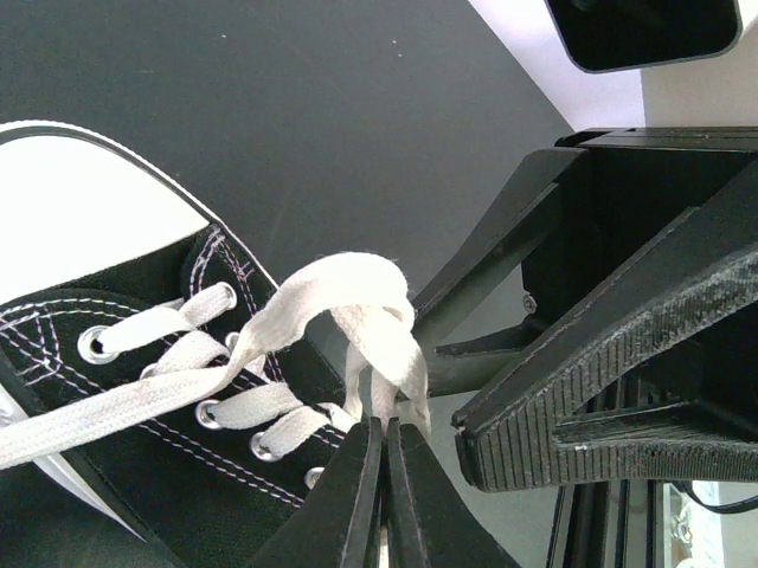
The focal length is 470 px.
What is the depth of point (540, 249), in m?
0.131
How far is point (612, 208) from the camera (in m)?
0.122
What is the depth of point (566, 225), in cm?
12.3
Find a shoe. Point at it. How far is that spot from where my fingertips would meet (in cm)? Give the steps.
Where the fingertips would meet: pixel (383, 448), depth: about 9.6 cm
Shoe: pixel (164, 389), depth: about 11.5 cm
Forward = object depth - fingertip depth = 11.5 - 9.6 = 1.9 cm
Right of the fingertips: about -5.4 cm
Down from the fingertips: about -0.8 cm
Total distance = sqrt(forward^2 + right^2 + down^2) = sqrt(1.9^2 + (-5.4)^2 + (-0.8)^2) = 5.8 cm
